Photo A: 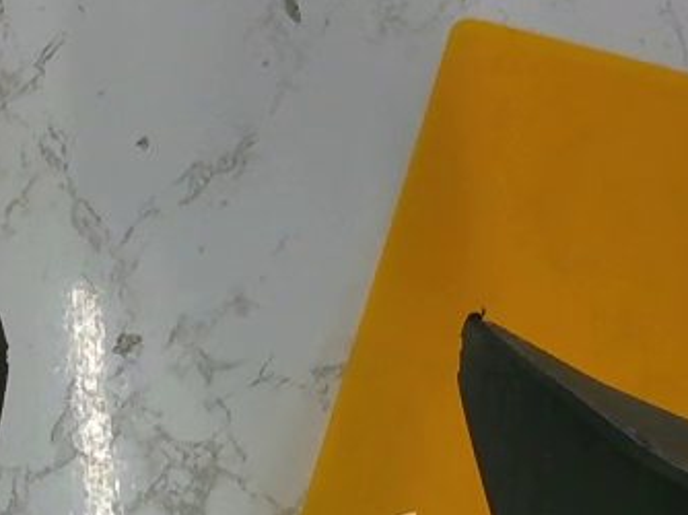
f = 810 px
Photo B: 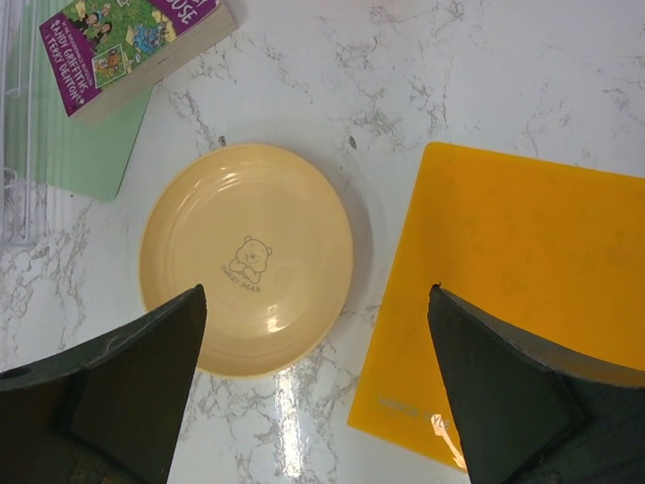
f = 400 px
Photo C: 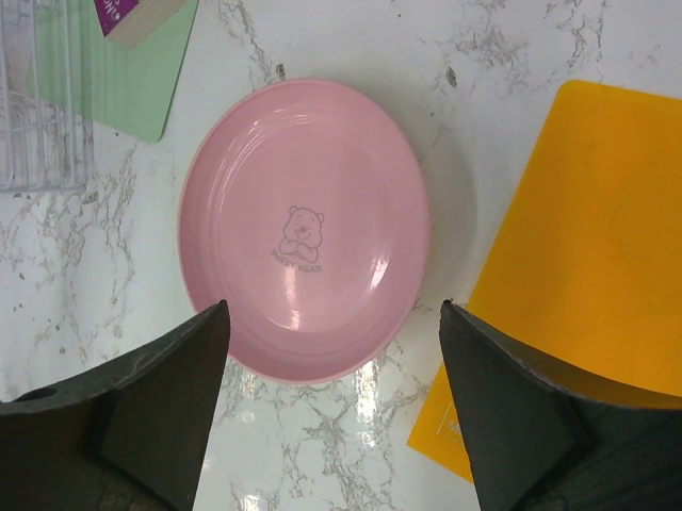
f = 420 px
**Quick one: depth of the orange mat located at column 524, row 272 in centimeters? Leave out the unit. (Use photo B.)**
29.5

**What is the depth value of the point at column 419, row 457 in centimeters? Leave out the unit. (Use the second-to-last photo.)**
29.9

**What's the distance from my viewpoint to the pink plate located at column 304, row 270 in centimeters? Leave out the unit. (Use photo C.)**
30.6

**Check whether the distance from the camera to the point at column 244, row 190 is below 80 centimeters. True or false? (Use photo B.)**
True

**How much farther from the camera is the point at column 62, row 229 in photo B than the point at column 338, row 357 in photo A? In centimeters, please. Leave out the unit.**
10.1

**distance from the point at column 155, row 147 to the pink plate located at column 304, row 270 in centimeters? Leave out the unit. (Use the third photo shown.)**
18.7

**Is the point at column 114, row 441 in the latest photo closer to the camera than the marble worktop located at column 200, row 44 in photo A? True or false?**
True

